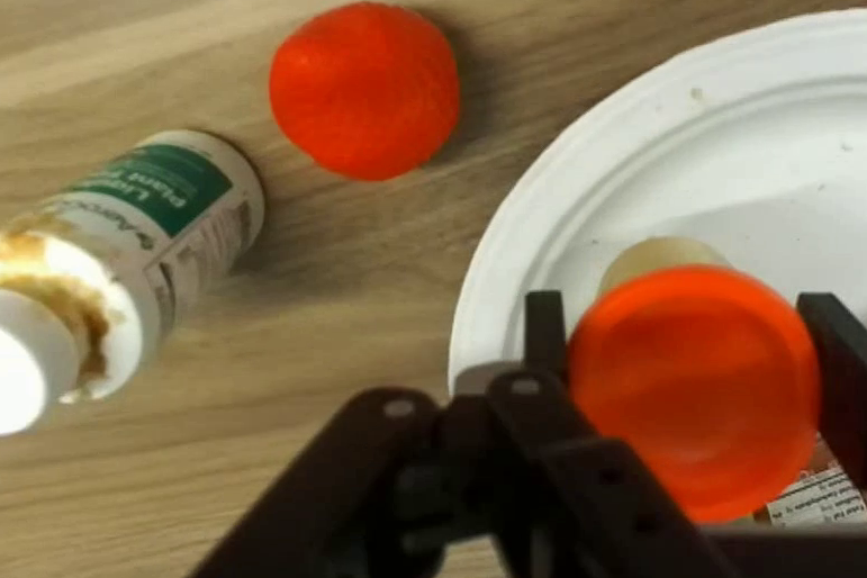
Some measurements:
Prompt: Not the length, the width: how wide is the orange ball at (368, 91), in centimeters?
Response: Around 4.3 centimeters

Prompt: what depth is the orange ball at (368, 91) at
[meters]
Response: Around 0.182 meters

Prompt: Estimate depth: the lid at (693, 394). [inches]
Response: Around 6.2 inches

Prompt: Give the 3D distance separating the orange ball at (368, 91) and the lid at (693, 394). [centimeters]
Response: Around 9.4 centimeters

